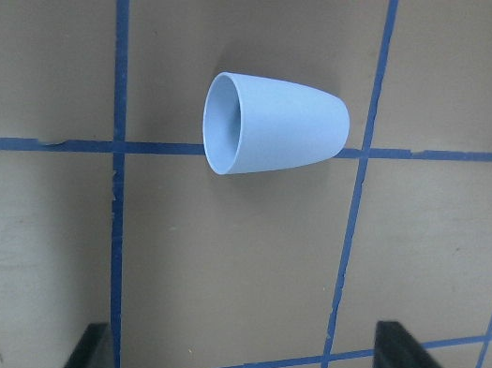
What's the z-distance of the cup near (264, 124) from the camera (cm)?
32.3
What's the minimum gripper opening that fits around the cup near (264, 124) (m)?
0.069
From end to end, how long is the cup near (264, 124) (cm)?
12.1
